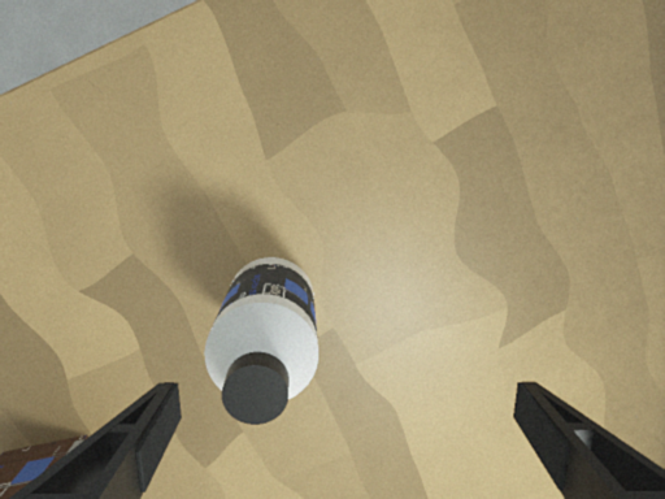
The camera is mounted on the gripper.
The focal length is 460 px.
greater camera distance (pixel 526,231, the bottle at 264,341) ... Pixel 526,231.
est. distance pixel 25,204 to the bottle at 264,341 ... 198 mm.
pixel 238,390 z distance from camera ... 205 mm.
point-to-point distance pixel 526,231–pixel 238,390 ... 230 mm.
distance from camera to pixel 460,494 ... 380 mm.
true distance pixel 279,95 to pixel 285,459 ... 270 mm.
